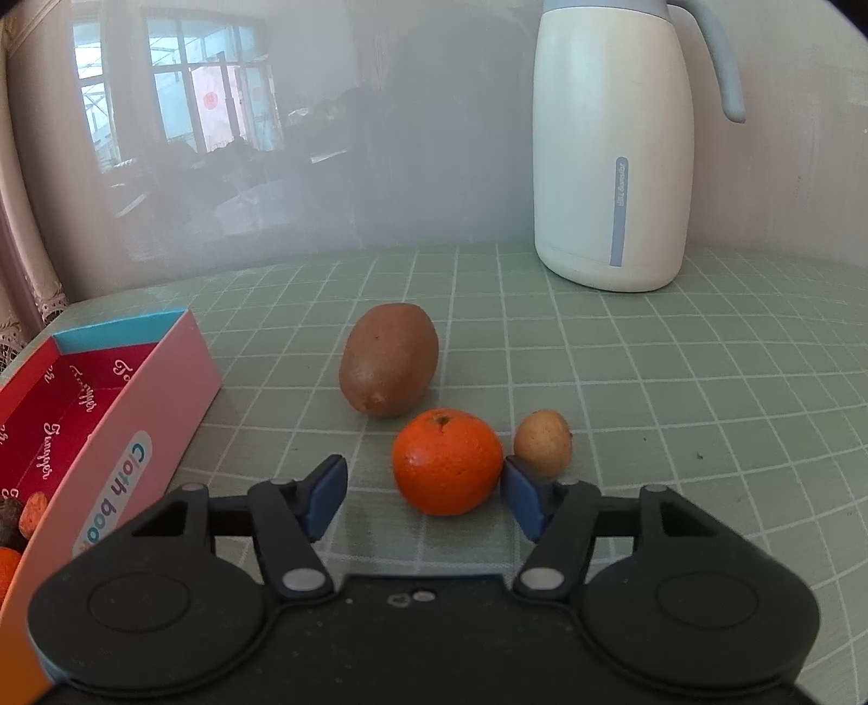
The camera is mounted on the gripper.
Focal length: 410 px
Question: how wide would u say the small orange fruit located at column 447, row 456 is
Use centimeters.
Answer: About 3.8 centimeters

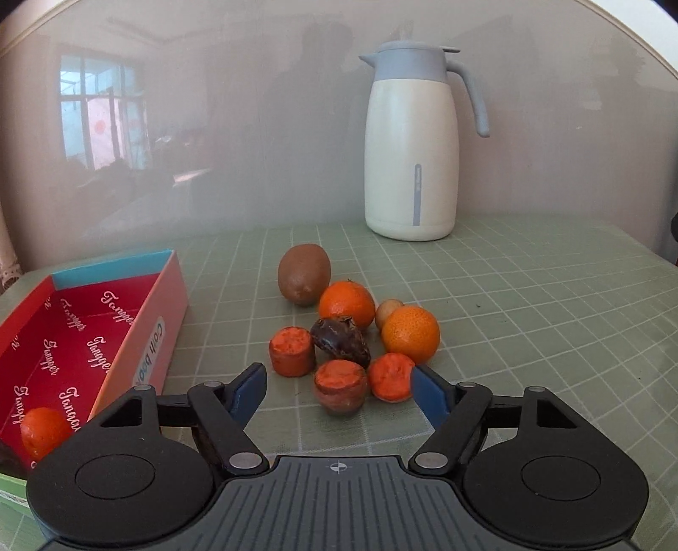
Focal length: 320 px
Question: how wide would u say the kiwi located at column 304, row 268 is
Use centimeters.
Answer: About 4.4 centimeters

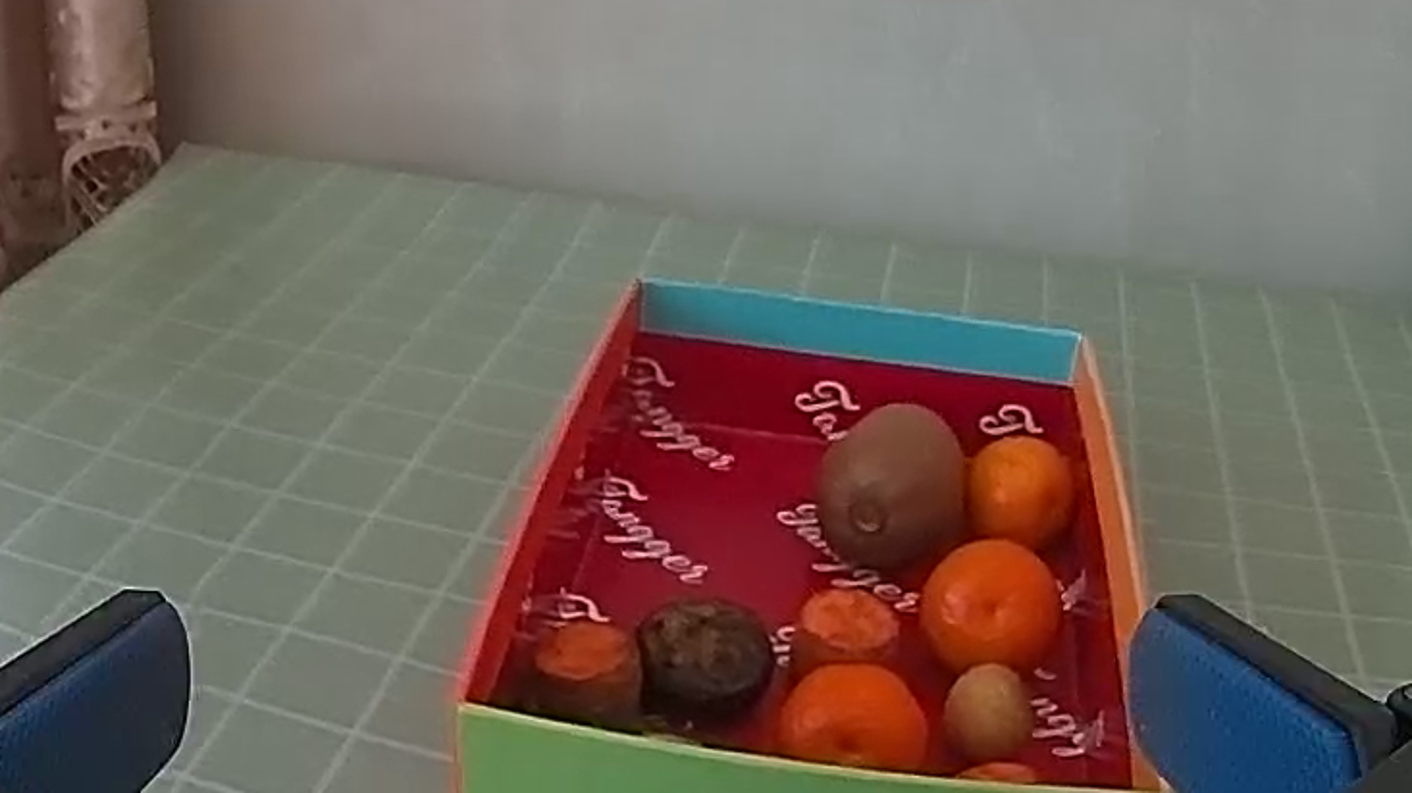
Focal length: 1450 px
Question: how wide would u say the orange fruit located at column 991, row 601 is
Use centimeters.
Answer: About 3.9 centimeters

